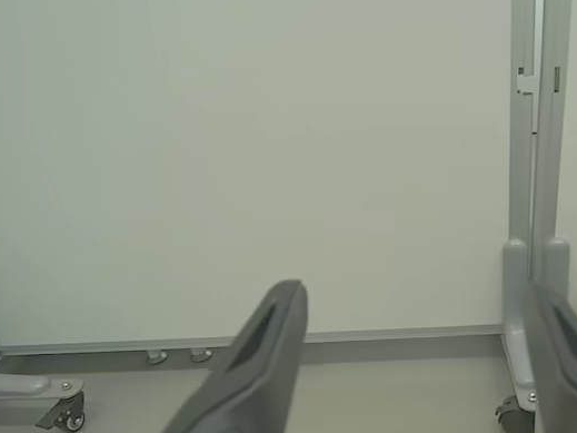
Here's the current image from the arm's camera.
How far off is pixel (231, 102) from whoever took this picture, in centimeters? Return JSON.
=> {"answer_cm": 84.8}
50 centimetres — is pixel (48, 362) closer than that to the camera? Return JSON.
=> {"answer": false}
Which is farther away in this picture, pixel (561, 110) or pixel (362, 355)? Return JSON.
=> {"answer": "pixel (362, 355)"}
Using depth, how far is pixel (561, 110) from pixel (48, 362), in centimeters? Return JSON.
=> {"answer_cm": 102.4}
Figure out the depth difference between pixel (101, 356) and the closer pixel (295, 267)
Use centimeters. Return JSON.
=> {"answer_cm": 18.4}
